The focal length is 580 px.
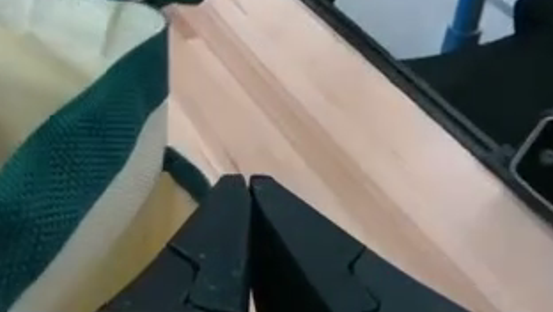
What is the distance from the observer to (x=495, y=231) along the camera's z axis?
0.32 m

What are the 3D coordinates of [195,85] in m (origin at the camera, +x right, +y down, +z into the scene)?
(-0.051, -0.044, 0.352)

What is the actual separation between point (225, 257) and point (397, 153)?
28.1 cm

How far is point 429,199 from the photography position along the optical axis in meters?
0.32

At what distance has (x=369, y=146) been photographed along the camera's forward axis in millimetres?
343

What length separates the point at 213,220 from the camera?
84 mm

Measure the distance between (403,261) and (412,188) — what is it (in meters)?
0.05

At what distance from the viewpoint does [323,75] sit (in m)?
0.38

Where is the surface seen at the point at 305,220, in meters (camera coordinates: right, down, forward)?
(0.004, 0.009, 0.087)

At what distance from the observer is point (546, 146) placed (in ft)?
1.03

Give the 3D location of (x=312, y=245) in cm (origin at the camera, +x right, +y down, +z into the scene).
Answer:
(0.4, 1.2, 7.8)

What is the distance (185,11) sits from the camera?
408 mm

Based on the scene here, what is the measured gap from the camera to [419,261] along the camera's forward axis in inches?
11.56

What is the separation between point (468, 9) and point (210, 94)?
1.733ft

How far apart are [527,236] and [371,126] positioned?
0.325ft

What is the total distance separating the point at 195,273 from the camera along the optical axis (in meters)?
0.07

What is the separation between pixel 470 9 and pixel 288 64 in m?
0.47
